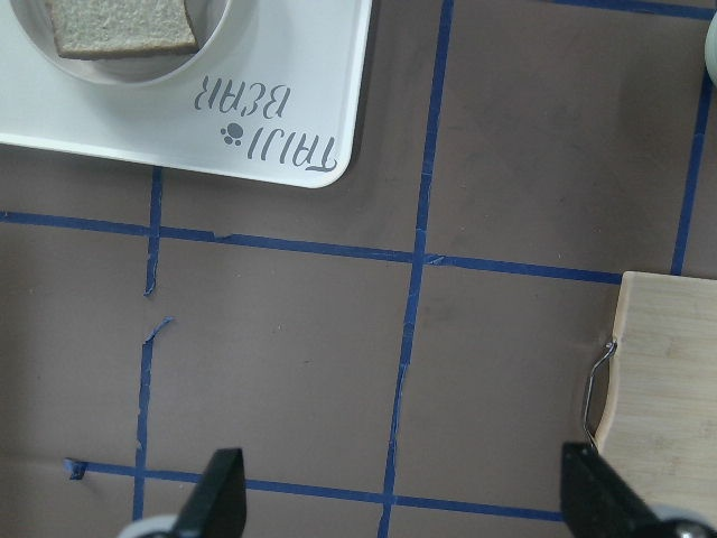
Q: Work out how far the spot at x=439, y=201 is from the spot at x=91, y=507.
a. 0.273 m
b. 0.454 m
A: b. 0.454 m
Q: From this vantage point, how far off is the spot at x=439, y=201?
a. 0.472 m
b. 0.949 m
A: a. 0.472 m
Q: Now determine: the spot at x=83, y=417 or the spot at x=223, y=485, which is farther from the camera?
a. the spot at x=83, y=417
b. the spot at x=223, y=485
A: a. the spot at x=83, y=417
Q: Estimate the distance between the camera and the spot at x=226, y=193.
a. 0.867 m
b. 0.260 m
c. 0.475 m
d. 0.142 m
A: c. 0.475 m
